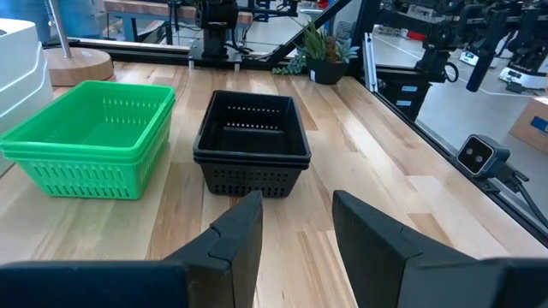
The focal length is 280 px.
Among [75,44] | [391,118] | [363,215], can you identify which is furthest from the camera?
[75,44]

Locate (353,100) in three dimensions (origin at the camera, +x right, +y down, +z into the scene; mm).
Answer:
(170, -123, 613)

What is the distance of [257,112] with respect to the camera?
1.387 ft

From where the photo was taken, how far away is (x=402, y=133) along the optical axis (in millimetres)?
496

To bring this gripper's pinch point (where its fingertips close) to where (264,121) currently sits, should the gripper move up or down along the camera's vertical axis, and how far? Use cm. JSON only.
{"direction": "up", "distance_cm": 7.2}

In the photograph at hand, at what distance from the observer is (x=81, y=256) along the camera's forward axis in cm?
23.0

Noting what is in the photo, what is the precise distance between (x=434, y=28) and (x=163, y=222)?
77.1cm

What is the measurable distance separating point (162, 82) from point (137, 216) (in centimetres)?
39.6

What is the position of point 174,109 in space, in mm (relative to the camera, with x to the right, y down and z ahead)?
(-179, -81, 486)

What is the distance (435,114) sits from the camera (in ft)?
8.080

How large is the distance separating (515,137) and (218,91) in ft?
9.913

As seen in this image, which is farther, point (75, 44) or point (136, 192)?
point (75, 44)

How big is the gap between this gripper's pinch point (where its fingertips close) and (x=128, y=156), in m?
0.200

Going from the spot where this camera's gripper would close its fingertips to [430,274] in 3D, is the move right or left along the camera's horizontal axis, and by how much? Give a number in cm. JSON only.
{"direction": "right", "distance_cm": 1.9}

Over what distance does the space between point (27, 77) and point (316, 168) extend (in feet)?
1.258

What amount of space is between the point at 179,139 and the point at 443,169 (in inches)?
15.43

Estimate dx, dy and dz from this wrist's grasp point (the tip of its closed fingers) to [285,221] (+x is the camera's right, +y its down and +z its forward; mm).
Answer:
(-1, 46, 170)

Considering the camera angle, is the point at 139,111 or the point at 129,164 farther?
the point at 139,111

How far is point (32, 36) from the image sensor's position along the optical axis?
0.346 m

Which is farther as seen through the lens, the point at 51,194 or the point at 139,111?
the point at 139,111

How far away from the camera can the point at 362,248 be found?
79 millimetres

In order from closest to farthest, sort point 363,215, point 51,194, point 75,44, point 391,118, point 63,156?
point 363,215 < point 63,156 < point 51,194 < point 391,118 < point 75,44

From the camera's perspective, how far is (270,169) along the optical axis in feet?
0.934

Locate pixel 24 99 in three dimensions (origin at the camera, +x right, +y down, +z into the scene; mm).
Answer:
(-314, -71, 342)

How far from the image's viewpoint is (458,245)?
11.08 inches

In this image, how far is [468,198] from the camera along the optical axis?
1.152 ft
